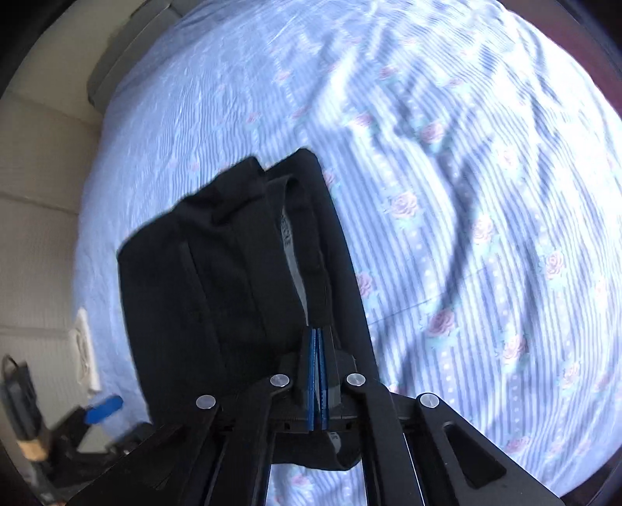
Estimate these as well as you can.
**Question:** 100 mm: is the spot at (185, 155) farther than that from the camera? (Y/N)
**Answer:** Y

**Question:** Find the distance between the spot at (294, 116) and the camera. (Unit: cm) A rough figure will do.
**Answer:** About 21 cm from the camera.

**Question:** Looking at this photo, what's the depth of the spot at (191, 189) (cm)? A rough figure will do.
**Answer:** It's about 25 cm away.

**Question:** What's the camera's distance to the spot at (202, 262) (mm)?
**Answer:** 226 mm.

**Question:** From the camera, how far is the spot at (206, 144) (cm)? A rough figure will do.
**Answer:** Close to 25 cm.

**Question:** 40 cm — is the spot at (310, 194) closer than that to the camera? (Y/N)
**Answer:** Y

